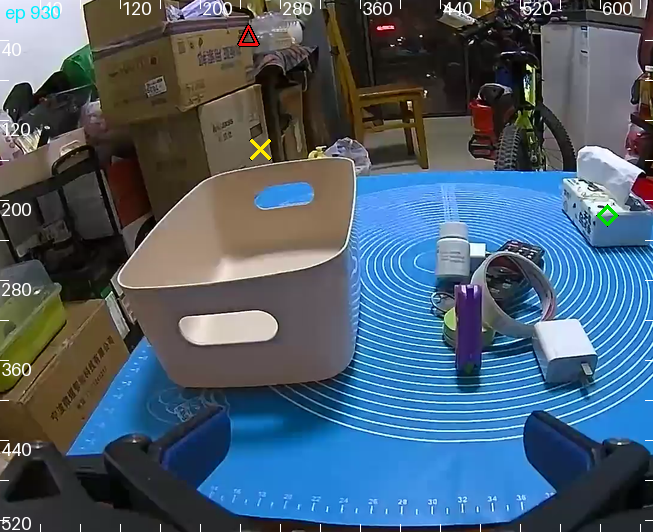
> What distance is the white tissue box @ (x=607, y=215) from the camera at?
0.47 meters.
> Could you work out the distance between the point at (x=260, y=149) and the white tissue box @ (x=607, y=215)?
1.15 meters.
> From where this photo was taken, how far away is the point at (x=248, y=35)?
1.30 meters.
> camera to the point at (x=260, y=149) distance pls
1.42 meters.
